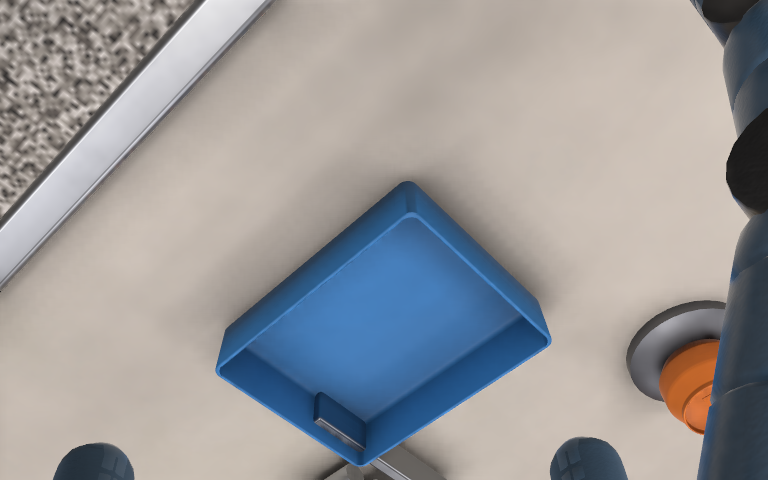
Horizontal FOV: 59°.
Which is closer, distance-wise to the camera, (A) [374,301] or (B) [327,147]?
(B) [327,147]

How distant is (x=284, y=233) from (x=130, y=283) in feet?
0.397

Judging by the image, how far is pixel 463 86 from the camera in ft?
1.376

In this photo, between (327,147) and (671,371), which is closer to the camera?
(327,147)

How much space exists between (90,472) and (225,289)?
1.133ft

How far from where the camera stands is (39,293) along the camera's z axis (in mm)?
495

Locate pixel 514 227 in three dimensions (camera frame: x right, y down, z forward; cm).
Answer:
(9.1, -0.9, 47.7)

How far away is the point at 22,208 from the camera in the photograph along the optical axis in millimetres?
422

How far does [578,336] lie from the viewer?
0.534 m

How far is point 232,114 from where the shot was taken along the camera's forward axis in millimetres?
425

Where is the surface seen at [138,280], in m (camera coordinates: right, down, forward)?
(-0.177, 0.029, 0.492)

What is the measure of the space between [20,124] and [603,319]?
1.182 meters

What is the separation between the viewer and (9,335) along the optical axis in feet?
1.692

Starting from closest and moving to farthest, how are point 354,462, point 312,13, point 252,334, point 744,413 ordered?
point 744,413 < point 312,13 < point 252,334 < point 354,462

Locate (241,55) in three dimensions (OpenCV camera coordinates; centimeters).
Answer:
(-8.5, -10.9, 40.5)

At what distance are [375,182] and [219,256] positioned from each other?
12.5cm

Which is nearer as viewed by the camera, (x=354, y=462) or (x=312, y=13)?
(x=312, y=13)

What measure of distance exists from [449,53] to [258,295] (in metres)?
0.222

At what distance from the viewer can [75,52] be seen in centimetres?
122.0

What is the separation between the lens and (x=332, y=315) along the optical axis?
1.663ft

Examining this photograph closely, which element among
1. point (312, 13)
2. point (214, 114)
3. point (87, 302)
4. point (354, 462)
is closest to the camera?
point (312, 13)

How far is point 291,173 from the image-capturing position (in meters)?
0.448

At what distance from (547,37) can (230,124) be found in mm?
201
